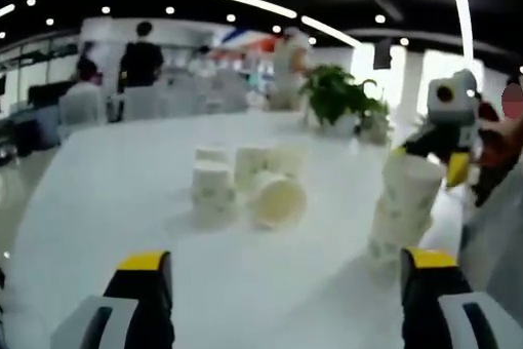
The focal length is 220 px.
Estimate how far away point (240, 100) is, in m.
2.540
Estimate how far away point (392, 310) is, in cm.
17.1
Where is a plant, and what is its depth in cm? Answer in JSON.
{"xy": [330, 89], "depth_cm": 83.6}
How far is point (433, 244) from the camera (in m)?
0.274
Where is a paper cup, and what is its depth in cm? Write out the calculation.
Pixel: (280, 197)
Endpoints: (254, 197), (306, 205)
Span in the image = √((306 - 254)² + (205 - 197)²) = 53 px
True span ≈ 7.5 cm
Depth = focal length · true span / span in the image = 220 · 7.5 / 53 = 31.1 cm
